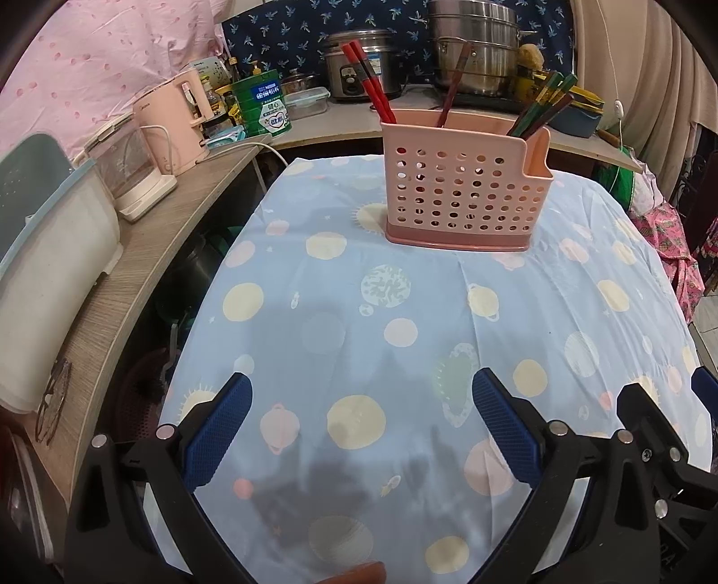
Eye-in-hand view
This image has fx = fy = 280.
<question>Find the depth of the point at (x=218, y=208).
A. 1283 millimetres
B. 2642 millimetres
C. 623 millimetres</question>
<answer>C. 623 millimetres</answer>
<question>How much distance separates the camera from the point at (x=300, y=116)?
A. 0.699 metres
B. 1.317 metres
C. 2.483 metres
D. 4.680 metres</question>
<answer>A. 0.699 metres</answer>
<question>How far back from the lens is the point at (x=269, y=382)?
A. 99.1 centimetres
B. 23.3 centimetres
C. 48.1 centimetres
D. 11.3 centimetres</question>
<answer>B. 23.3 centimetres</answer>
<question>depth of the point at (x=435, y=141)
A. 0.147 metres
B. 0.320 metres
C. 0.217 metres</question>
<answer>C. 0.217 metres</answer>
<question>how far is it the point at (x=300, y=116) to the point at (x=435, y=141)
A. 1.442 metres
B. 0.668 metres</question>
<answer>B. 0.668 metres</answer>
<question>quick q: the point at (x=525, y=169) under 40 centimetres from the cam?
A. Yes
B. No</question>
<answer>A. Yes</answer>
